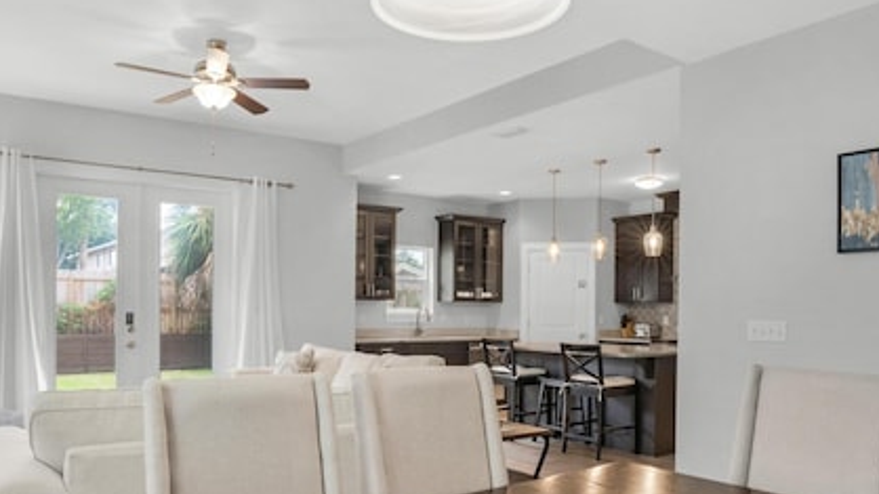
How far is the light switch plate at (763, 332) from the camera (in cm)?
366.3
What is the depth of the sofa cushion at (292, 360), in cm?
514.1
